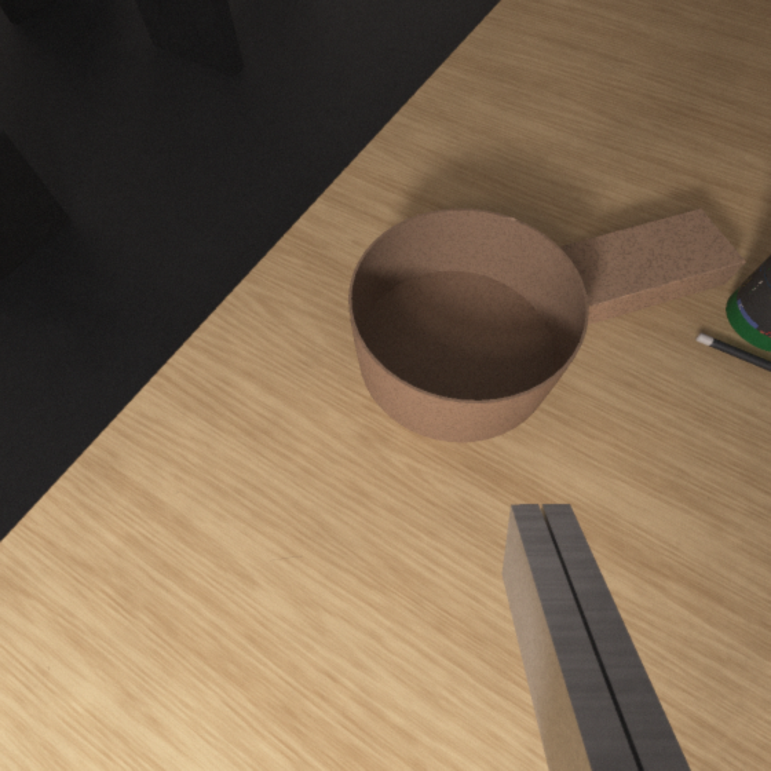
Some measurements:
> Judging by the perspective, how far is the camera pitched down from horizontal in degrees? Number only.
63
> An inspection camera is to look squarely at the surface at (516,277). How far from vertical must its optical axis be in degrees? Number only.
87
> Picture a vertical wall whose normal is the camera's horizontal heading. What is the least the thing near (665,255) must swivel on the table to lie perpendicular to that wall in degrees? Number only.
73
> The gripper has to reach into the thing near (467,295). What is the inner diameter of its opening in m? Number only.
0.15
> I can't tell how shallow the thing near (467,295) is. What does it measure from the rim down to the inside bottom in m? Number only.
0.06
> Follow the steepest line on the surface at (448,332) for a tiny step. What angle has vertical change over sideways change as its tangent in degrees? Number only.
0
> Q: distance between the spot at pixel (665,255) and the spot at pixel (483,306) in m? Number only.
0.15
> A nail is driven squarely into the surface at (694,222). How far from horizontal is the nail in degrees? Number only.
90
